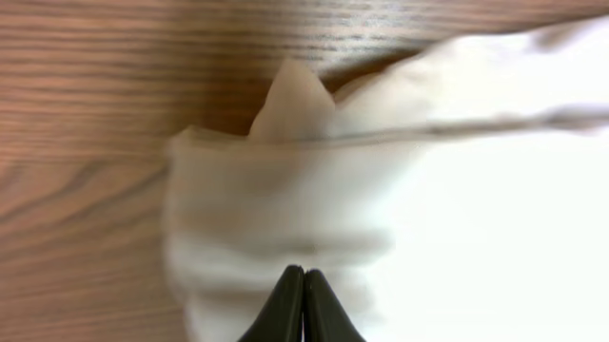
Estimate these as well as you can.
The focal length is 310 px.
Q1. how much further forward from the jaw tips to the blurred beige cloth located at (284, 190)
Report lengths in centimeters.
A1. 4.3 cm from the fingertips.

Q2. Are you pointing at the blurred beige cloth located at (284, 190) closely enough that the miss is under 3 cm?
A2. yes

